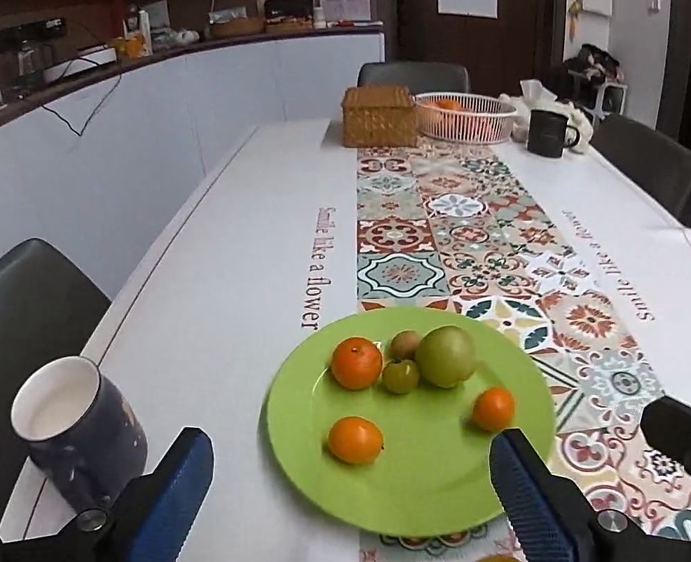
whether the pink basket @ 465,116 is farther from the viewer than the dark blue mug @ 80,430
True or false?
True.
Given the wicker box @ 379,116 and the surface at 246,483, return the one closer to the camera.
The surface at 246,483.
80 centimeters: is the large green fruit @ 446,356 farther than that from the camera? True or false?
False.
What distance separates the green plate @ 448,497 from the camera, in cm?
25.1 centimeters.
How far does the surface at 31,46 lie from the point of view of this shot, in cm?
106.3 centimeters.
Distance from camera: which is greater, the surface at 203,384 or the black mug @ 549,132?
The black mug @ 549,132.
